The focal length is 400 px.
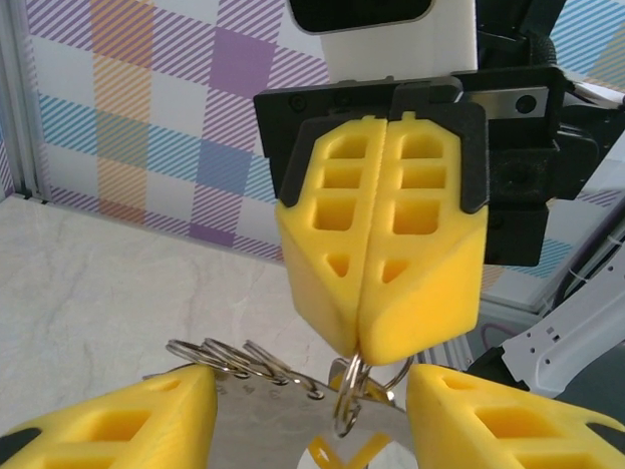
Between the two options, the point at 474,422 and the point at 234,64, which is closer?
the point at 474,422

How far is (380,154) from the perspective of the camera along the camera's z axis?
0.103 m

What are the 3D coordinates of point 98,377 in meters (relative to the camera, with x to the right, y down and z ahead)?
(-0.254, 0.170, 0.460)

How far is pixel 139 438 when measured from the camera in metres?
0.061

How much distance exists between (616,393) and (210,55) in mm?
888

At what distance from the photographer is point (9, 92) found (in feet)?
1.950

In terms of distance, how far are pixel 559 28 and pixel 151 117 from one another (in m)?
0.613

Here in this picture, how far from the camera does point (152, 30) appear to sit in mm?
561

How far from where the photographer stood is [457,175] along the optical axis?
9.4cm

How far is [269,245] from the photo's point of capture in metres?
0.775

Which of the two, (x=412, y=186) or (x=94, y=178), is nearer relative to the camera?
(x=412, y=186)

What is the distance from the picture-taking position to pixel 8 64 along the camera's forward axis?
572 millimetres

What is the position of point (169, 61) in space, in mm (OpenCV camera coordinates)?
(-215, -260, 586)

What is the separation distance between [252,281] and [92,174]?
354mm

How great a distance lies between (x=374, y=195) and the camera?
3.76 inches

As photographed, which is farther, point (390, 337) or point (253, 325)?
point (253, 325)

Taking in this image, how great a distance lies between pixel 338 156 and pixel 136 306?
52.5 cm
